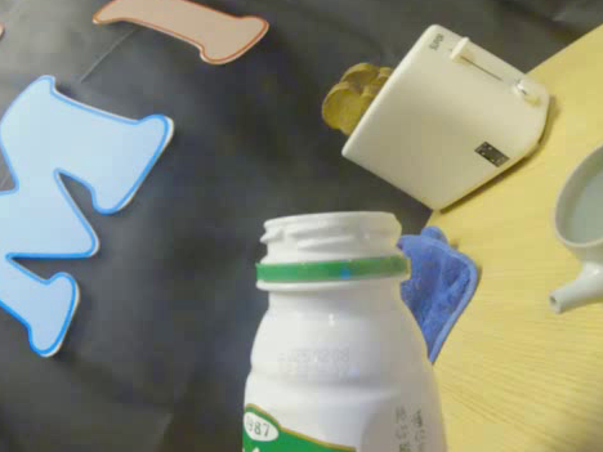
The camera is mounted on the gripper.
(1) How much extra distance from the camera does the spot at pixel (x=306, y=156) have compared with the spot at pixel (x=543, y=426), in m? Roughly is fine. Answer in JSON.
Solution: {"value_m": 0.38}
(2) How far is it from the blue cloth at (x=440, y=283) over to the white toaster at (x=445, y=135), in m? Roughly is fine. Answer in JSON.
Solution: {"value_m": 0.20}
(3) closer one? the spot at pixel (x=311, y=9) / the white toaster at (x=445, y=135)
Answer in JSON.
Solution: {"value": "white toaster at (x=445, y=135)"}
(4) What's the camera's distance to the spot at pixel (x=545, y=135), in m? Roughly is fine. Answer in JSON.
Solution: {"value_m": 0.44}
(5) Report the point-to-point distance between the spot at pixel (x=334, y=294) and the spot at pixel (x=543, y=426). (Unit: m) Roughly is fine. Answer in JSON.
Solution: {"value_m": 0.21}
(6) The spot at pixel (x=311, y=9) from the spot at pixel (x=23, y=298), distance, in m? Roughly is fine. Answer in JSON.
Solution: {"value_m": 0.71}
